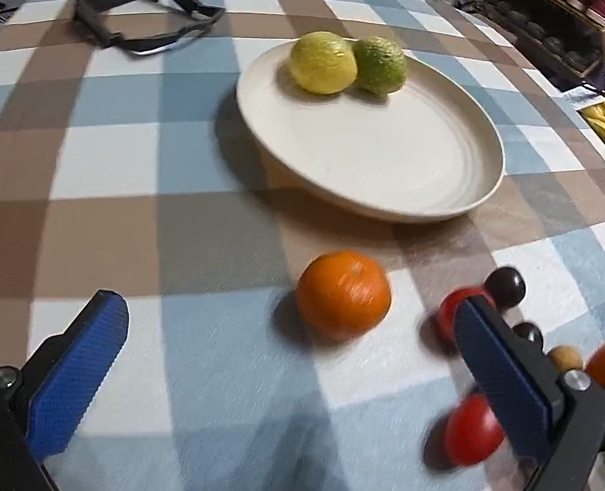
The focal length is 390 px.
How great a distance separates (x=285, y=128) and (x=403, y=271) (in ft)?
0.404

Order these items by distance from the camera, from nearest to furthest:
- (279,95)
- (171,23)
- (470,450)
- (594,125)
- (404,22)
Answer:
1. (470,450)
2. (279,95)
3. (171,23)
4. (404,22)
5. (594,125)

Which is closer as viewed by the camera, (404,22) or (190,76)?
(190,76)

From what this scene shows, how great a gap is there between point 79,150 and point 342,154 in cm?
17.4

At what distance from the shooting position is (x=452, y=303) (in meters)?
0.183

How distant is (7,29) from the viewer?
0.931 ft

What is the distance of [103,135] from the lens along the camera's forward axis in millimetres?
227

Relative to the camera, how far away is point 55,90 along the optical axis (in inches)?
9.62

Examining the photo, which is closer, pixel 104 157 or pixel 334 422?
pixel 334 422

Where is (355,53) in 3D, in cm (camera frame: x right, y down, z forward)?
(4.3, -15.0, 28.1)

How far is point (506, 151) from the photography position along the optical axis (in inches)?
12.07

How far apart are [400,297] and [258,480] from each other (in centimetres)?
11.7

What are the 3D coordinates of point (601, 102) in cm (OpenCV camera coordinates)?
(73.2, -30.6, 69.9)

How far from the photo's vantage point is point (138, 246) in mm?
190

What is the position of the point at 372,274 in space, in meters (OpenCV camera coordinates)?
(0.030, 0.013, 0.169)

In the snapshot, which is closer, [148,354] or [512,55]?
[148,354]

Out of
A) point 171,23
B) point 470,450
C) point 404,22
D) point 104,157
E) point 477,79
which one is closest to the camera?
point 470,450

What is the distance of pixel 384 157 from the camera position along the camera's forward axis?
0.860ft

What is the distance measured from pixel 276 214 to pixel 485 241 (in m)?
0.137

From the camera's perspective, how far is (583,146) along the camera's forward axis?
1.159ft

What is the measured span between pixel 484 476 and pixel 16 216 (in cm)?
28.0

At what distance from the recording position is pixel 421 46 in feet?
1.311

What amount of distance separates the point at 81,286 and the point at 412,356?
0.543 feet
